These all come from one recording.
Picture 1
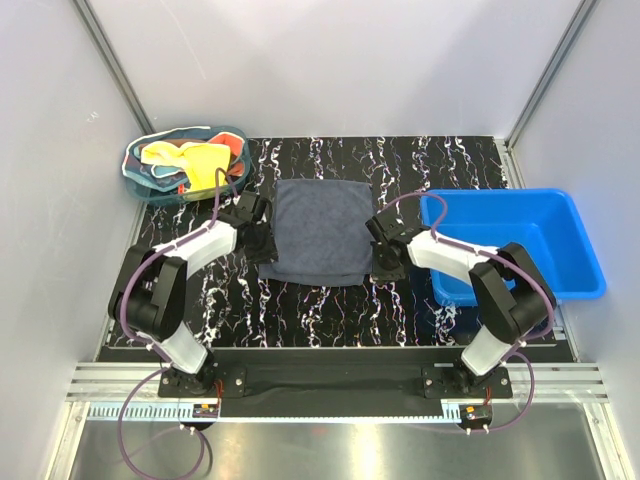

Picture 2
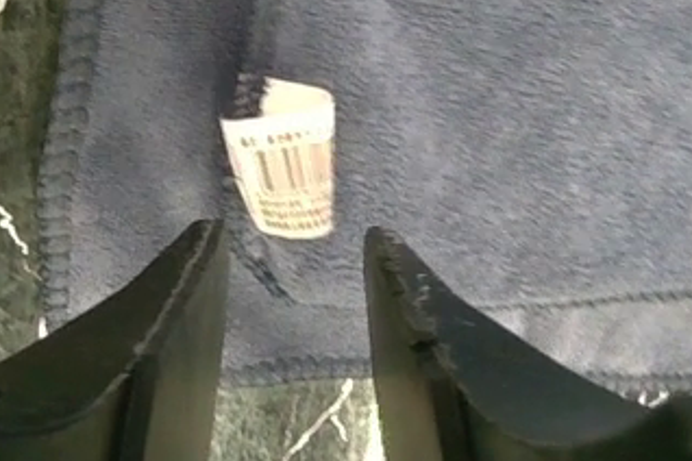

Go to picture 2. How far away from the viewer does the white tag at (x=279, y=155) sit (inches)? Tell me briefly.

Looks like 6 in.

